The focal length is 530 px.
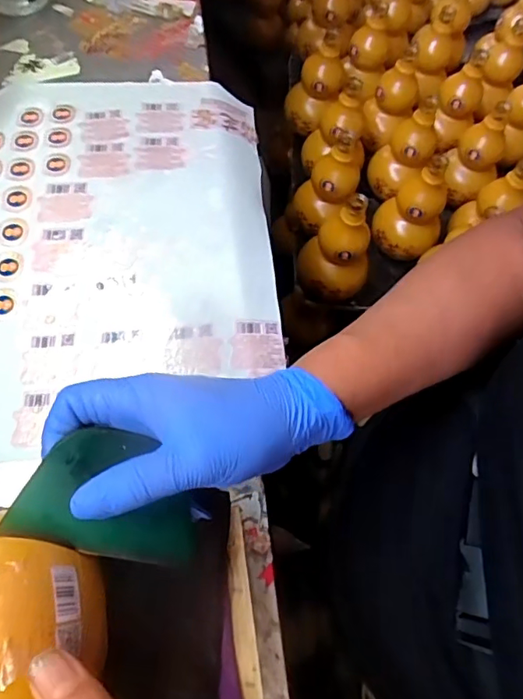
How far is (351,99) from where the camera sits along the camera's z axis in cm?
76.9

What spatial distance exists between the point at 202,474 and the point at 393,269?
66.0 centimetres

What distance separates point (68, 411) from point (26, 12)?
1.807ft

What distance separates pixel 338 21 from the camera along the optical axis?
3.152 ft

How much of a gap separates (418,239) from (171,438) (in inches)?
25.32

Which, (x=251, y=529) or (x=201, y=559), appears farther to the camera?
(x=251, y=529)

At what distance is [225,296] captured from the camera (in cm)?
43.7

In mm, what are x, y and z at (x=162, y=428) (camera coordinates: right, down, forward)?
(-49, 39, 255)

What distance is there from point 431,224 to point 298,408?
600 millimetres

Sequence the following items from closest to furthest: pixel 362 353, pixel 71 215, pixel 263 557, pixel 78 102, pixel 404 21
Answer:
pixel 362 353, pixel 263 557, pixel 71 215, pixel 78 102, pixel 404 21

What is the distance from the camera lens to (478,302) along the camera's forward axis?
318mm

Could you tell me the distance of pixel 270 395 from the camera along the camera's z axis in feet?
0.89

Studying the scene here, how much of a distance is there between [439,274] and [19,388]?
1.022 ft

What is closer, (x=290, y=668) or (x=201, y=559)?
(x=201, y=559)

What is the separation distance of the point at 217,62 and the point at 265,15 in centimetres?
16.6

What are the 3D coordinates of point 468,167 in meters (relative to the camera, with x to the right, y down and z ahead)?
(0.324, -0.285, 0.837)

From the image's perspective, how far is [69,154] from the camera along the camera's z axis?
1.603 ft

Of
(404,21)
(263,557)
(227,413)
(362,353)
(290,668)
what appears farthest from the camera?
(404,21)

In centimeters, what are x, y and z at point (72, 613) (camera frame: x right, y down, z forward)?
(-7.8, 10.9, 21.3)

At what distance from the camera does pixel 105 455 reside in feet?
0.83

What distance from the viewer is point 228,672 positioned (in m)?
0.28

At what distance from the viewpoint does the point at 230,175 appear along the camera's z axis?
1.645 feet

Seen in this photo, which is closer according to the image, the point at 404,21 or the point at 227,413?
the point at 227,413
